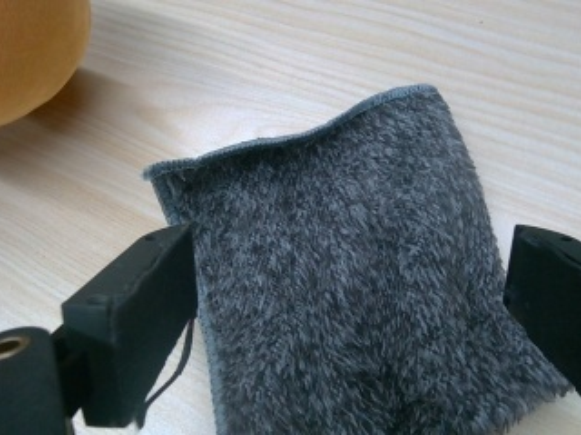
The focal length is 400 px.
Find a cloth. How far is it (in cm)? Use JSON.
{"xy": [340, 218], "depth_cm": 16.4}
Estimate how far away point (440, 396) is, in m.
0.127
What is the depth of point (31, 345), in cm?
6.0
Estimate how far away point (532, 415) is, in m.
0.152
